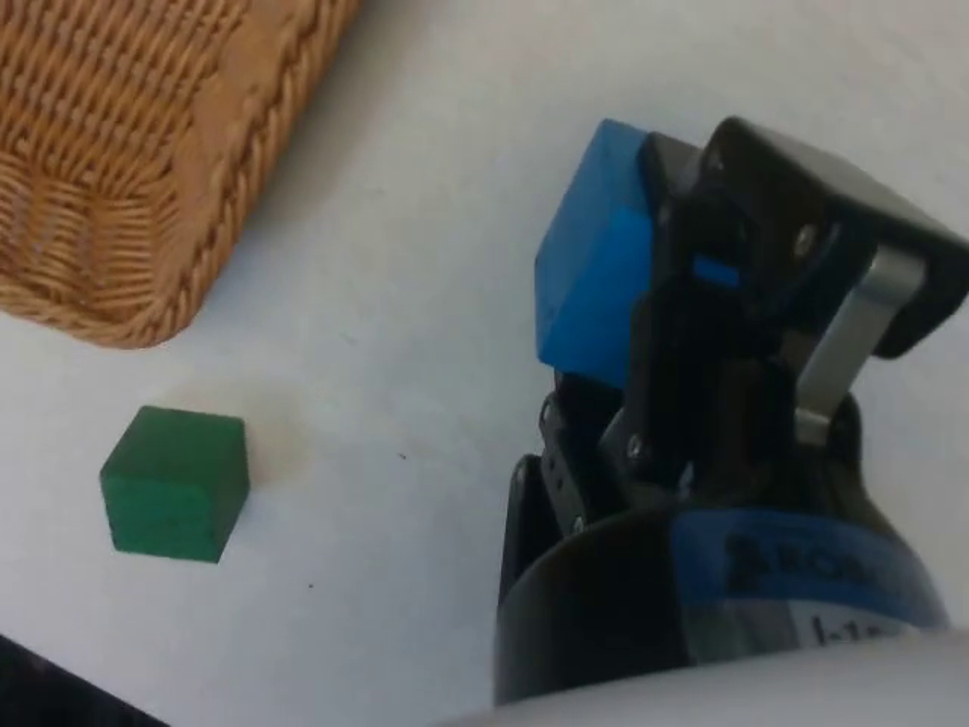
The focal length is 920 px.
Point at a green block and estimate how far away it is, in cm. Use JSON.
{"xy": [176, 470], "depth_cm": 41.2}
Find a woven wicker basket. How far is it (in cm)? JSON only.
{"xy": [149, 112], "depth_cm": 34.1}
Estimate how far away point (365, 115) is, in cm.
35.2
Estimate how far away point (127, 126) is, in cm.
34.4
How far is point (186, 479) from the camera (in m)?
0.41
